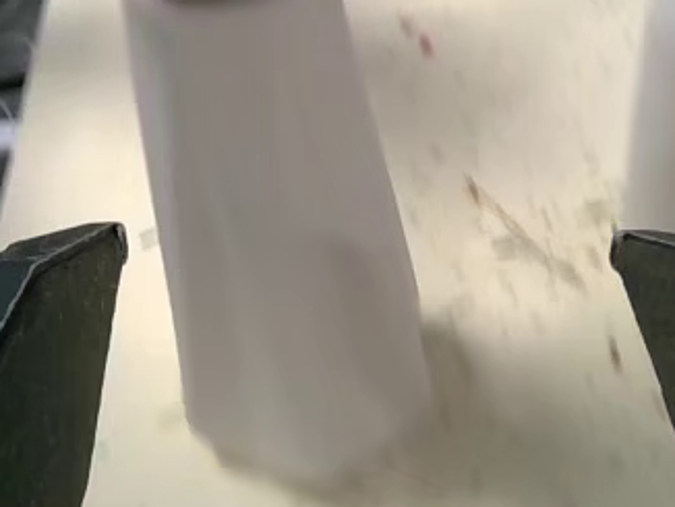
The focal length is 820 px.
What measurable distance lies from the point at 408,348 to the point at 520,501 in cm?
5.5

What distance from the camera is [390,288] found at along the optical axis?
20.9 cm

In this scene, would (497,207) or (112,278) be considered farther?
(497,207)

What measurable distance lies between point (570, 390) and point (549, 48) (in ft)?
0.65

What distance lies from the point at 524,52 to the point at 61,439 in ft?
1.16

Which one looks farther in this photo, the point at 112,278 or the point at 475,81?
the point at 475,81

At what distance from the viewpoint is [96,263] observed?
0.09 metres

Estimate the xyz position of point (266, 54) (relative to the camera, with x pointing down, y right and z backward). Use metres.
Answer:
(-0.040, -0.014, -0.159)

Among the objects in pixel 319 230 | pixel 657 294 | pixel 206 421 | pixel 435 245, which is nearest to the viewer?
pixel 657 294

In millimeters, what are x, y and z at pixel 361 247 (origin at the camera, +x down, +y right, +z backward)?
(-2, 5, -195)

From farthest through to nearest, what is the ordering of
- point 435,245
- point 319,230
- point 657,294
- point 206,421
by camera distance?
point 435,245 > point 206,421 > point 319,230 > point 657,294

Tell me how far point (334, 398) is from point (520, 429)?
0.221 feet

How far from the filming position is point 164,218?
0.19 m

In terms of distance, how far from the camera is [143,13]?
159 millimetres

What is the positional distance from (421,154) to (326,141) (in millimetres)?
172

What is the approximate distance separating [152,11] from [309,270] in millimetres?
68

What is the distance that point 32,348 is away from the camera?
0.07 metres

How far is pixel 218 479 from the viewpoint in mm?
247

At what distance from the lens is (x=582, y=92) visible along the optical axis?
0.36 m

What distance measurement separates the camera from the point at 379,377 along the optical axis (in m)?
0.22

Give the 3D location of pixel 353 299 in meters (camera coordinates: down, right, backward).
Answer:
(0.011, 0.004, -0.199)

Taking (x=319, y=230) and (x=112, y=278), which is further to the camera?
(x=319, y=230)

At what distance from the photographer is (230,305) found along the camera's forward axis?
0.662 ft
